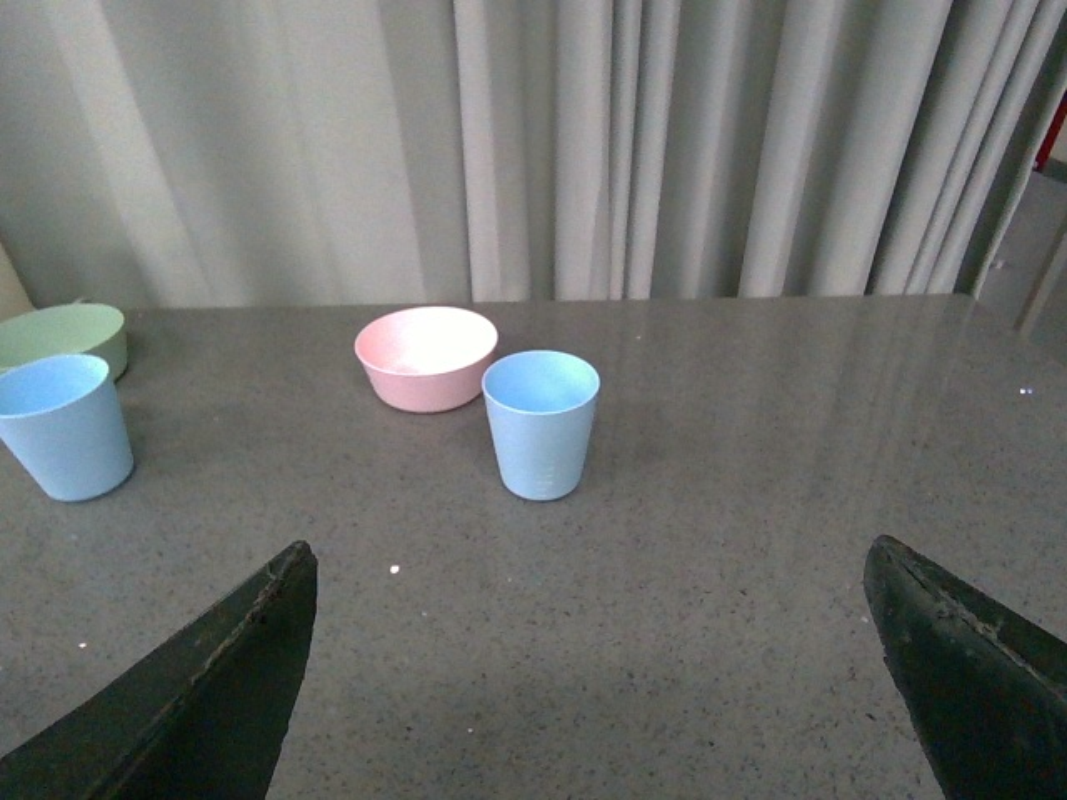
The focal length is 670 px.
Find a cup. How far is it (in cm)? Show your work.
Position in the image: (542, 392)
Edge pixels: (541, 350), (541, 499)
Size in pixels = 499 - 350 = 149 px
Physical size ≈ 10.3 cm
Depth = focal length * physical size / size in pixels = 670 * 10.3 / 149 = 46.3 cm
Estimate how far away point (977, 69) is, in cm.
58.2
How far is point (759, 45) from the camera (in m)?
0.614
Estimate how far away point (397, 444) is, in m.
0.511
